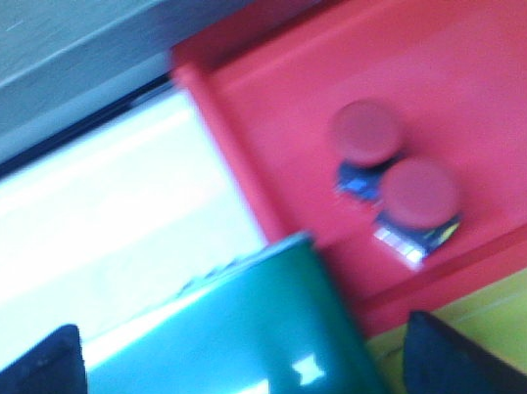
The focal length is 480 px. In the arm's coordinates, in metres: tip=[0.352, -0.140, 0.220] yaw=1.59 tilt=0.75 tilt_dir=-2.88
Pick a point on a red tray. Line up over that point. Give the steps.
Red tray: at (464, 67)
Spot straight below the gripper: (310, 380)
Gap right in the picture ≈ 0.113 m
Gap up in the picture ≈ 0.203 m
Picture right, in the arm's axes = (cos(yaw), sin(yaw)) = (cos(1.59), sin(1.59)) = (-0.019, 1.000)
Picture up, in the arm's axes = (-sin(yaw), cos(yaw)) = (-1.000, -0.019)
Move = gap right × picture right + gap up × picture up = 0.113 × (-0.019, 1.000) + 0.203 × (-1.000, -0.019) = (-0.205, 0.109) m
New position = tip + move = (0.352, -0.140) + (-0.205, 0.109) = (0.147, -0.031) m
Length of the move = √((-0.205)² + 0.109²) = 0.232 m
Lined up to begin with (within 0.02 m)? 0.232 ≥ 0.02, so no
